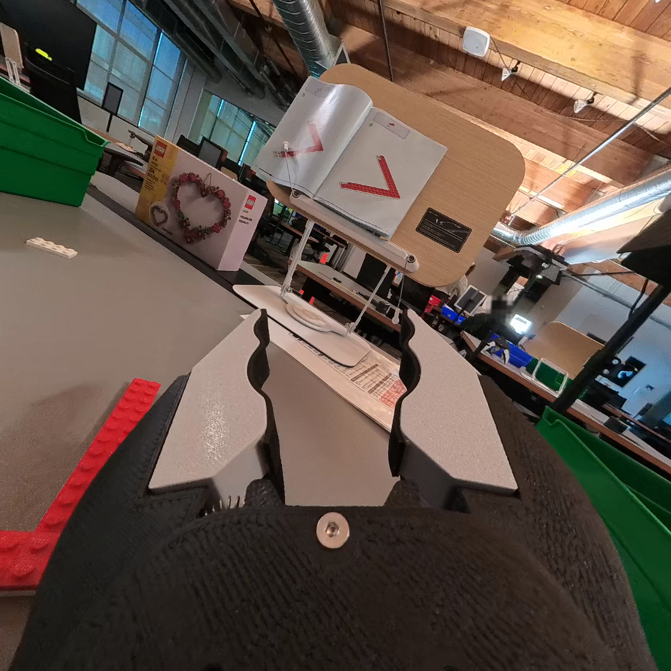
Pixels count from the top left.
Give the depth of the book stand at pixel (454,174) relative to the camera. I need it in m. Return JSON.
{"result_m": 0.401}

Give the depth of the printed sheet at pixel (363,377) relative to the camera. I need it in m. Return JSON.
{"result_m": 0.387}

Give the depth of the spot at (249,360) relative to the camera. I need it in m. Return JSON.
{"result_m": 0.097}

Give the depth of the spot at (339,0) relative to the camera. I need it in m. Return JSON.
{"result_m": 3.487}

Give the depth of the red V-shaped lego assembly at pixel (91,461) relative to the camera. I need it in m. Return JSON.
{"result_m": 0.129}

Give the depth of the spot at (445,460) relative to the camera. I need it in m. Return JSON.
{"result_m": 0.065}

